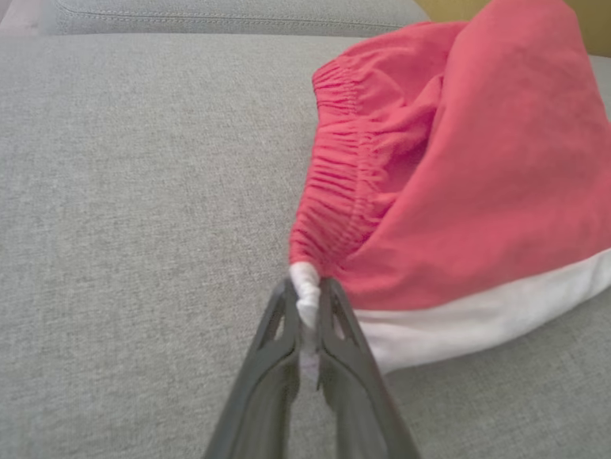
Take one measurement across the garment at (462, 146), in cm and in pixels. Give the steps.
Real size ≈ 14.2 cm
Edges: (398, 31), (556, 316)
Size in the image = √((556 - 398)² + (316 - 31)²) = 326 px
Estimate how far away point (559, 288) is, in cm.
14.9
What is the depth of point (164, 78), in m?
0.230
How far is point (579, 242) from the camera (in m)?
0.157
